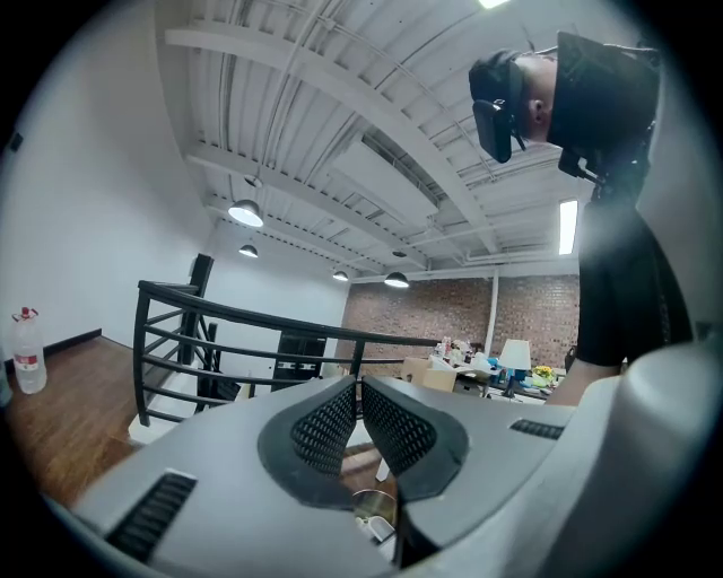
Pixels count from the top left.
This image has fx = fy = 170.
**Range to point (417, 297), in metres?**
~4.69 m

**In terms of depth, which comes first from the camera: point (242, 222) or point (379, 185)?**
point (379, 185)

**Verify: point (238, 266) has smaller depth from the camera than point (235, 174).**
no

